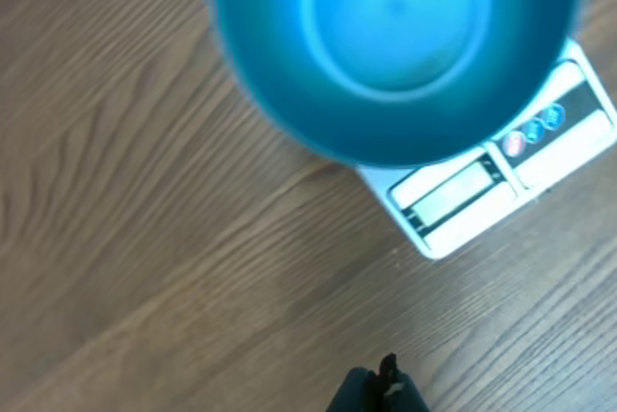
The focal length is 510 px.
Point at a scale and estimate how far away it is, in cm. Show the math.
Pixel: (448, 198)
Opposite edges: (393, 217), (604, 90)
Size in the image = √((604 - 393)² + (217 - 90)²) = 246 px
True size ≈ 15.3 cm
Depth = focal length × true size / size in the image = 510 × 15.3 / 246 = 31.7 cm
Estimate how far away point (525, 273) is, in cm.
35.9
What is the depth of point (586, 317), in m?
0.36
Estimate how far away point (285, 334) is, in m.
0.37
